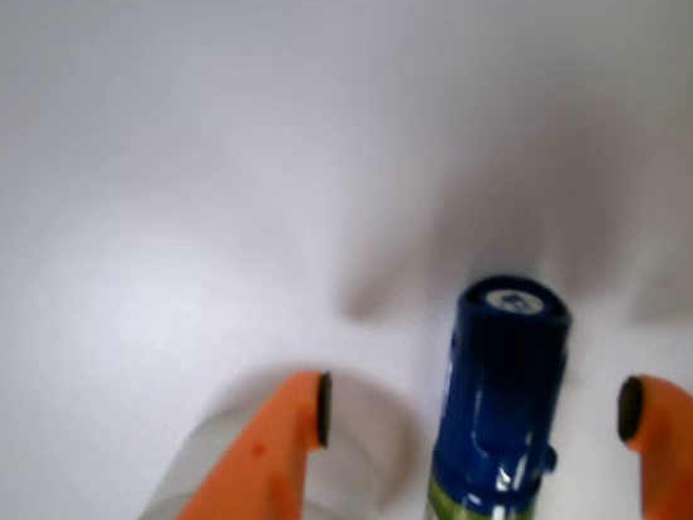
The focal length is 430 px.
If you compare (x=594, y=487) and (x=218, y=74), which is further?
(x=594, y=487)

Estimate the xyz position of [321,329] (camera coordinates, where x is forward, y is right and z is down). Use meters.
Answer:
(0.079, -0.004, 0.013)

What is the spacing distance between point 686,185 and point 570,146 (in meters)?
0.020

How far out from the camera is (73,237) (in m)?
0.077

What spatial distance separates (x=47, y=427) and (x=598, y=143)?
0.378 feet

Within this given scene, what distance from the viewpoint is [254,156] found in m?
0.070

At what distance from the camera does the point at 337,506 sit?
0.073 metres

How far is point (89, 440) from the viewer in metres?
0.091

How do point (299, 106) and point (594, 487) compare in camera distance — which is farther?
point (594, 487)

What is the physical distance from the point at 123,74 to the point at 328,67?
0.030 m

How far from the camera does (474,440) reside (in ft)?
0.214

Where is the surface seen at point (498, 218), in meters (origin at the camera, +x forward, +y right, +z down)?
(0.070, 0.025, -0.007)

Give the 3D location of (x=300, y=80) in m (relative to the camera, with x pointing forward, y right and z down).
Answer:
(0.066, -0.007, -0.027)

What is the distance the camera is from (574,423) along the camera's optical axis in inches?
3.23

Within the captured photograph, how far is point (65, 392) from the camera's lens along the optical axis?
0.088 meters

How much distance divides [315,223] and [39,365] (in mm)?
61

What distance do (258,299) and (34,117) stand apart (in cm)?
4.4

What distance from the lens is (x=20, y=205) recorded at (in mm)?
76

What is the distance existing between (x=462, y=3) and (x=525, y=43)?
0.035 ft

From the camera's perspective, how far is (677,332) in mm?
74

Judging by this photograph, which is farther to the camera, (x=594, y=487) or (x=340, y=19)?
(x=594, y=487)
